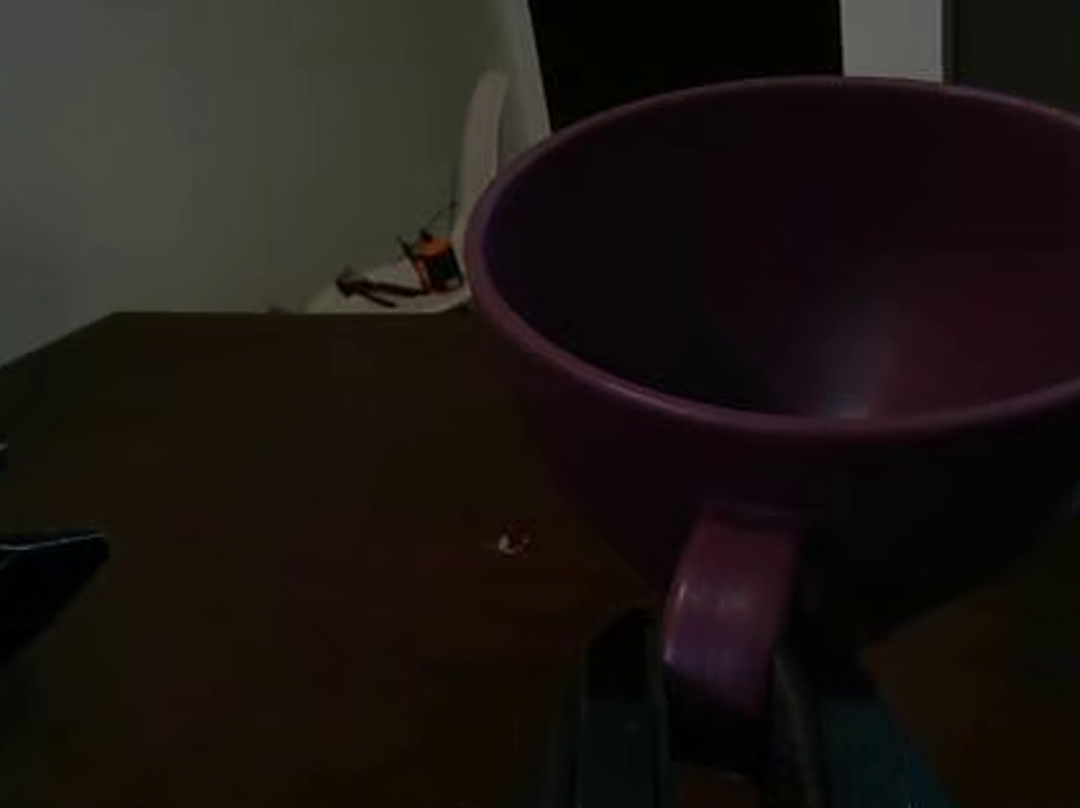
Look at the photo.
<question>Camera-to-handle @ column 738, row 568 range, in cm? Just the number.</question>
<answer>9.9</answer>
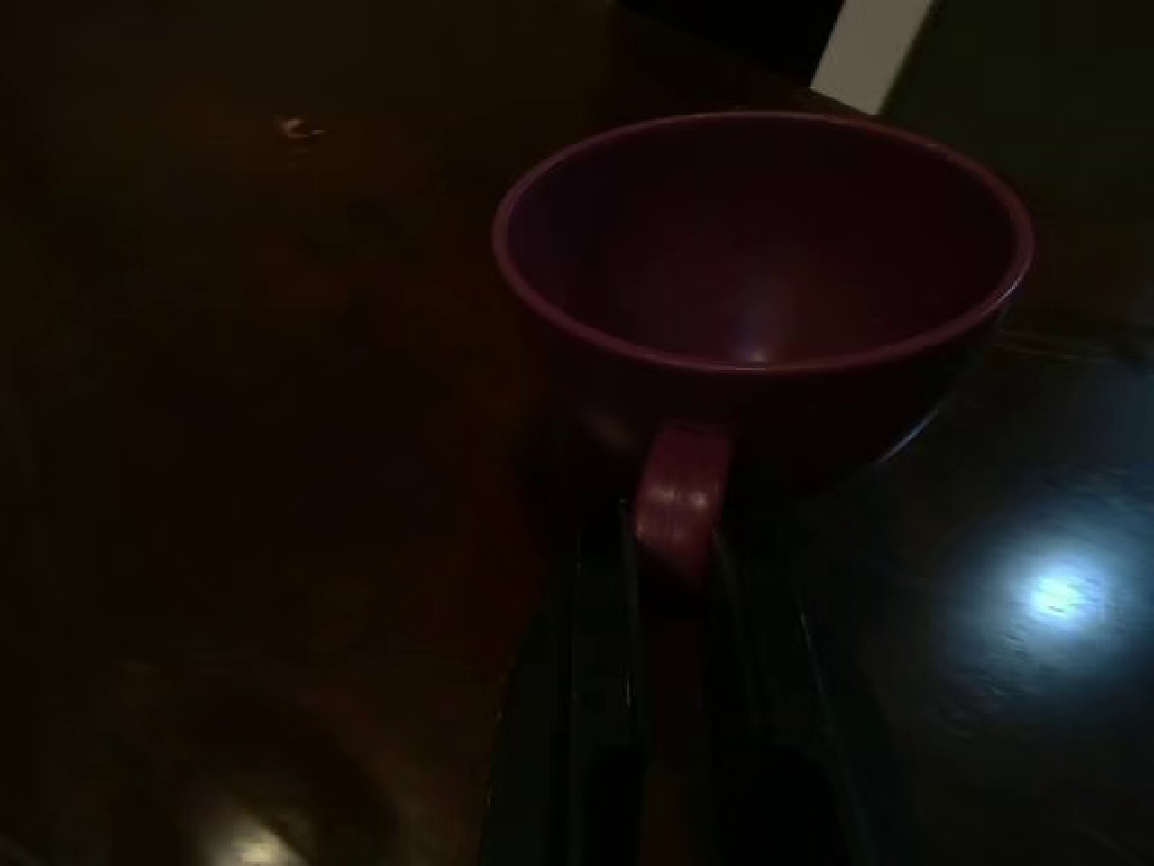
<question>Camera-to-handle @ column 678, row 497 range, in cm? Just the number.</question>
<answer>10.5</answer>
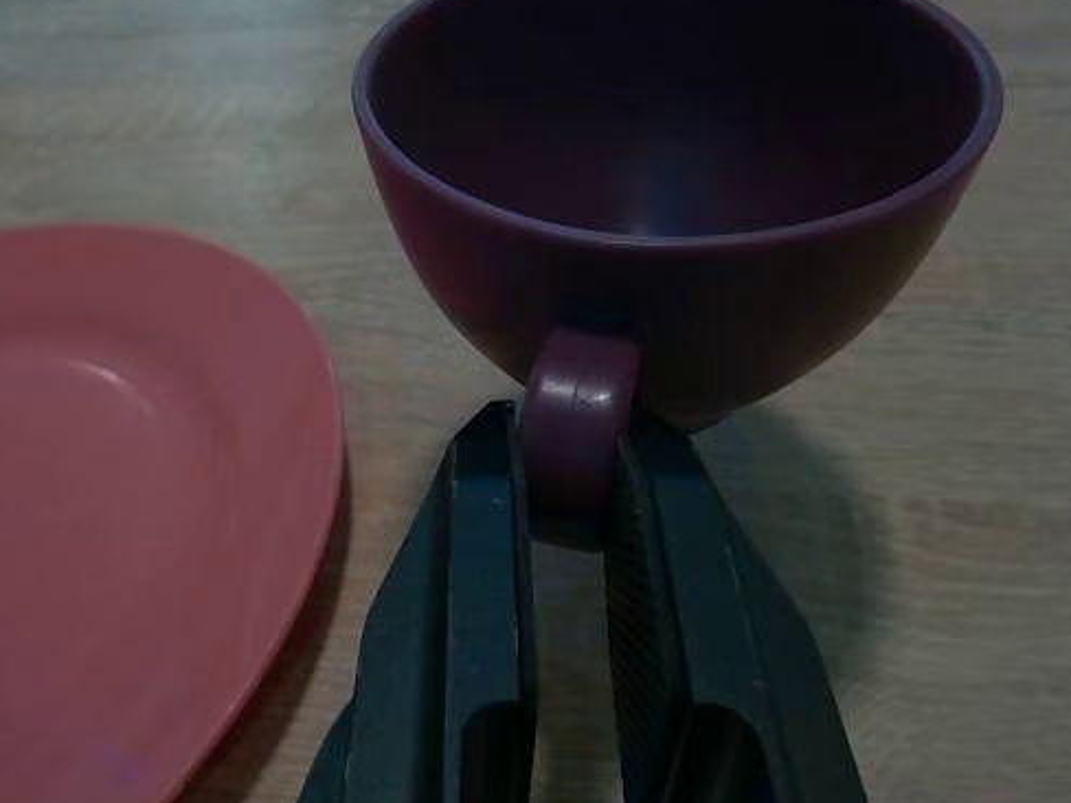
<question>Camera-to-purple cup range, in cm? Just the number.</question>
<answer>17.0</answer>
